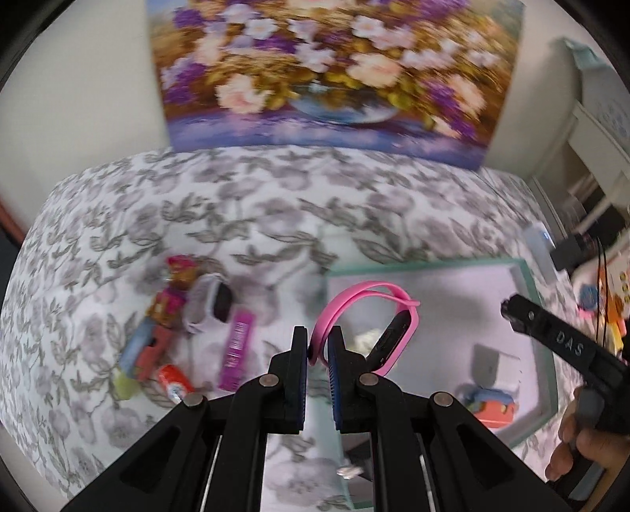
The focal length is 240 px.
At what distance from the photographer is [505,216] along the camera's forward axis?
13.14 inches

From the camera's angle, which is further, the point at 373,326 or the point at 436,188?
the point at 436,188

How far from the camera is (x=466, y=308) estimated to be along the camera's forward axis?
24.5 cm

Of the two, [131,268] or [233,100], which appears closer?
[131,268]

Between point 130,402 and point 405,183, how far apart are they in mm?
469

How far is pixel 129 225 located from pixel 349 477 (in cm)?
41.6

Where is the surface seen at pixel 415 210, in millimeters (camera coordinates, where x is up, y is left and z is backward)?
(66, -140, -317)

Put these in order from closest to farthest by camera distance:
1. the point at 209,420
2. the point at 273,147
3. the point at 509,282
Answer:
the point at 209,420 → the point at 509,282 → the point at 273,147

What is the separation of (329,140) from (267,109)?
115 mm

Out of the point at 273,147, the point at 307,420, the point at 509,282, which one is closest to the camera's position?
the point at 307,420

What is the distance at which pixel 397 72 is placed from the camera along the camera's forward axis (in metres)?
0.27

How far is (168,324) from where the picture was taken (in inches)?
7.85

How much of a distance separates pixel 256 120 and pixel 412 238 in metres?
0.30

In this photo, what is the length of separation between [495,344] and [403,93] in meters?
0.38

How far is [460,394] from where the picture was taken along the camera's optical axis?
0.633ft

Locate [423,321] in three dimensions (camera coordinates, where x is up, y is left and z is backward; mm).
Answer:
(-69, -117, -236)

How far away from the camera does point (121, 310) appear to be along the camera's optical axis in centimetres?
22.6

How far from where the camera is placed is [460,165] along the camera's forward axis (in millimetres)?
382

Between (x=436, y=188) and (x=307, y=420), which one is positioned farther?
(x=436, y=188)

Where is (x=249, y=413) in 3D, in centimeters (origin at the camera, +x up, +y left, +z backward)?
(-4.6, 1.9, -5.8)

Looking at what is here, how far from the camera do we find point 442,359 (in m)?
0.21

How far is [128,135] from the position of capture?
361mm

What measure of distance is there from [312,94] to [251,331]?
13.34 inches
